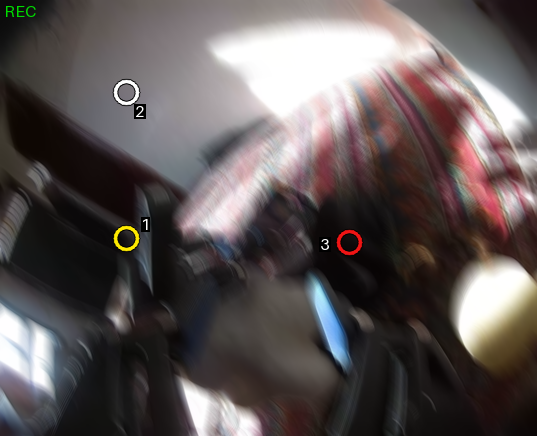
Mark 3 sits twenty centimetres from the camera.
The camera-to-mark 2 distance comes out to fifty-one centimetres.
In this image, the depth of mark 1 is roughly one hundred eighty-four centimetres.
